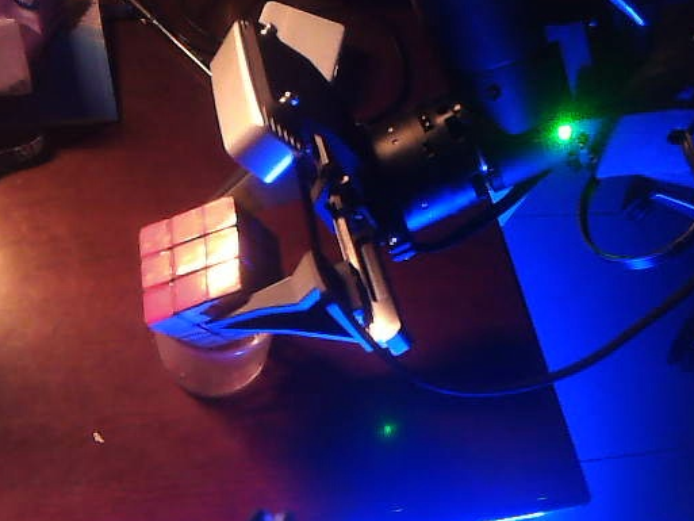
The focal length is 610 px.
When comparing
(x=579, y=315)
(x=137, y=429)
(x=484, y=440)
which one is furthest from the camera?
(x=579, y=315)

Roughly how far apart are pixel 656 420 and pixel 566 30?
1.360 metres

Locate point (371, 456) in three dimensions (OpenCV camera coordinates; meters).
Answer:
(0.017, 0.136, 0.423)

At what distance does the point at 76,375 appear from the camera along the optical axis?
407 millimetres

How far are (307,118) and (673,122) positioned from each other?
148 millimetres

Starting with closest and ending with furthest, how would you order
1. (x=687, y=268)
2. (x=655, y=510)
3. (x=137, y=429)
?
(x=137, y=429) < (x=655, y=510) < (x=687, y=268)

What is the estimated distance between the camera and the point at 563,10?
0.832ft

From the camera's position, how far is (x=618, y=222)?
5.311 feet

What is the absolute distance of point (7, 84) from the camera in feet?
1.549

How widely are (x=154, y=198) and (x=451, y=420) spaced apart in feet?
0.937

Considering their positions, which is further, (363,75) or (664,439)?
(664,439)

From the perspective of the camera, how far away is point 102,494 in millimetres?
376

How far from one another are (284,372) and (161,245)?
15.1 centimetres

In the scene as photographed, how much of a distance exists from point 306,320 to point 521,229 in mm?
1337

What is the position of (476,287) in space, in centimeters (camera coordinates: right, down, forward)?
(10.7, 2.3, 51.0)

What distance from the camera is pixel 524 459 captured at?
0.444m

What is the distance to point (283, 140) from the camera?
255mm

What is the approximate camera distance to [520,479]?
43.6 cm

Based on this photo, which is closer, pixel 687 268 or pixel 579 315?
pixel 579 315

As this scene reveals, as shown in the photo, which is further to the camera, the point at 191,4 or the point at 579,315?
the point at 579,315

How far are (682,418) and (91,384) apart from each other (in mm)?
1391

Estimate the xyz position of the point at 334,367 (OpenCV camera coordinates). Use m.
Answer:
(-0.009, 0.079, 0.450)

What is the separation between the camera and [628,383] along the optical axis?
141.7 centimetres
